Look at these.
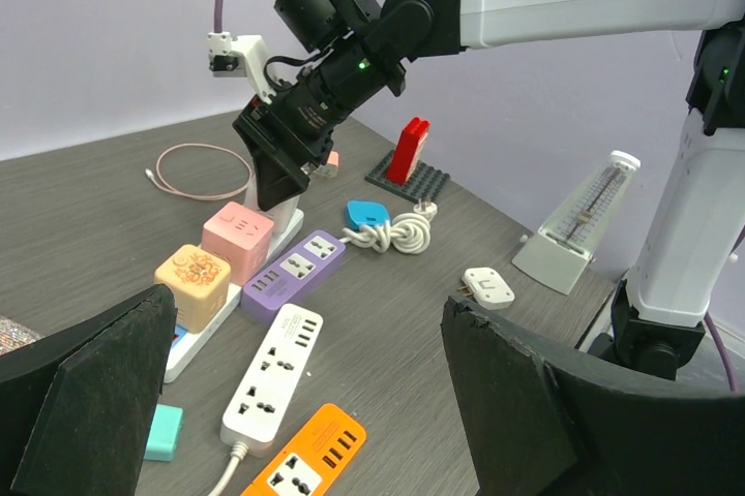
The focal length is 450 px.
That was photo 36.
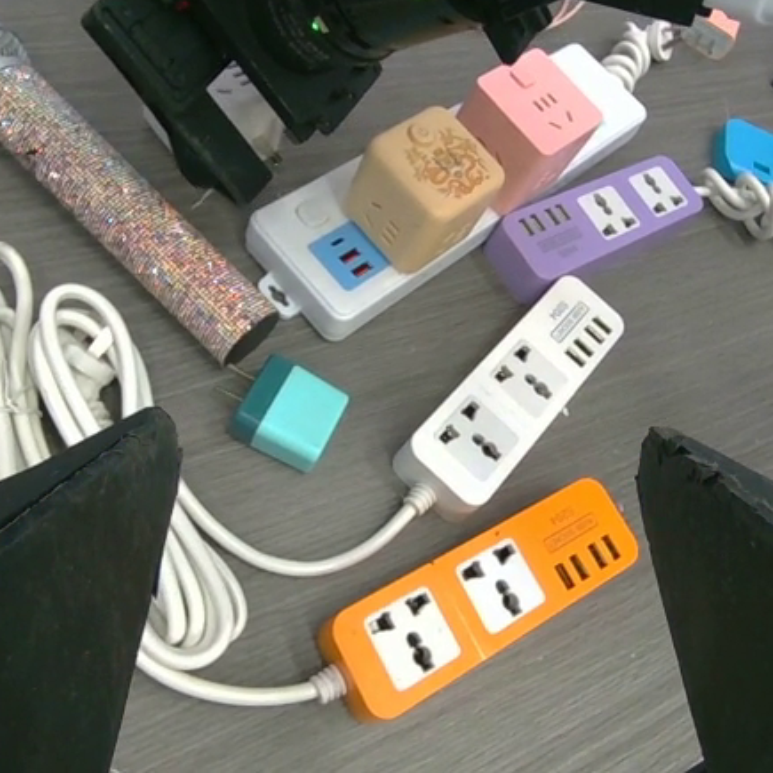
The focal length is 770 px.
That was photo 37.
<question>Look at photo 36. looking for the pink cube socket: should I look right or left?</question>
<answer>Left</answer>
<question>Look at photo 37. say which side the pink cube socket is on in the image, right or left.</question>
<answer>Right</answer>
